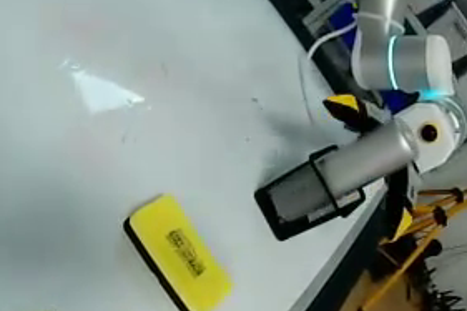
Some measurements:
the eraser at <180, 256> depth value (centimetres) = 30
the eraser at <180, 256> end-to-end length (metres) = 0.11
